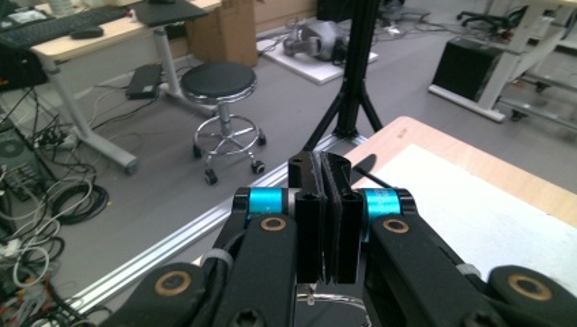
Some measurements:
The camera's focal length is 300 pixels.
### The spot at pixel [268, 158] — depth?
Estimated at 155.8 cm.

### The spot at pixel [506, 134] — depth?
Estimated at 177.2 cm.

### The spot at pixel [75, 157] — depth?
Estimated at 152.6 cm.

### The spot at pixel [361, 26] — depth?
Estimated at 126.8 cm.

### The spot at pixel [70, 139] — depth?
Estimated at 159.8 cm.

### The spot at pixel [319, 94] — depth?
Estimated at 208.7 cm.

